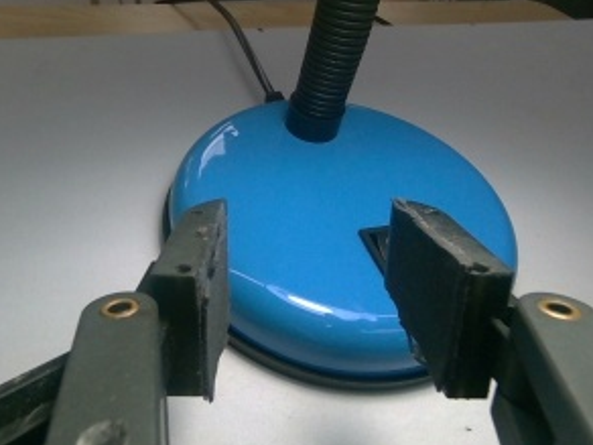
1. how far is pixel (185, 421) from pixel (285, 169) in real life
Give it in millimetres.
98 mm
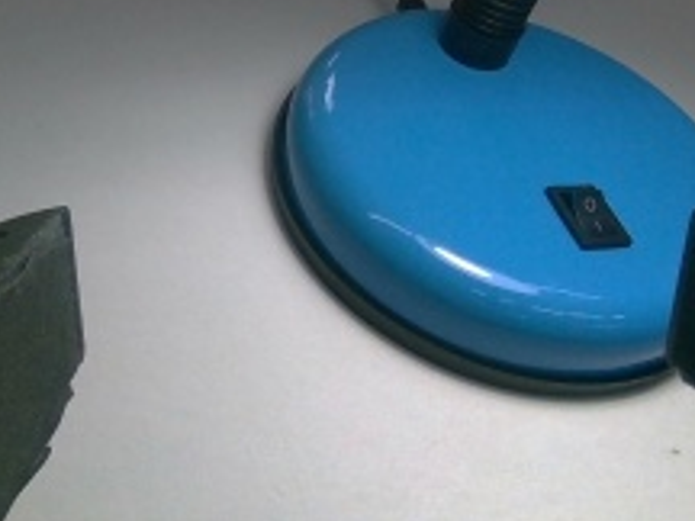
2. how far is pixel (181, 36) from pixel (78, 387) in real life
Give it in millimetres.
139 mm
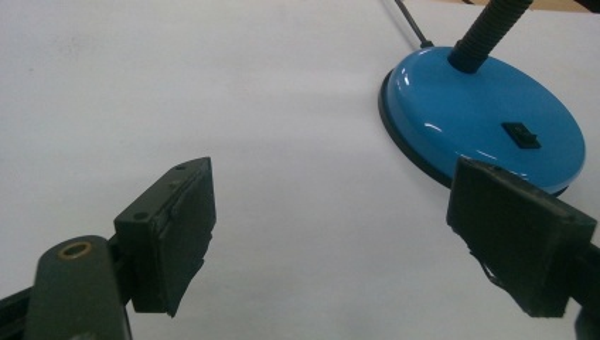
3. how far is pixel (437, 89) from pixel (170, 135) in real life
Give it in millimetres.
174 mm
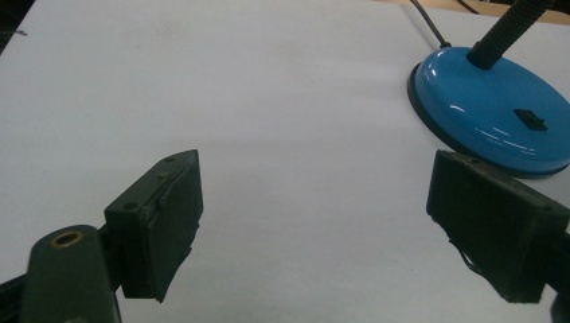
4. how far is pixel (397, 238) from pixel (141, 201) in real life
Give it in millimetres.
143 mm
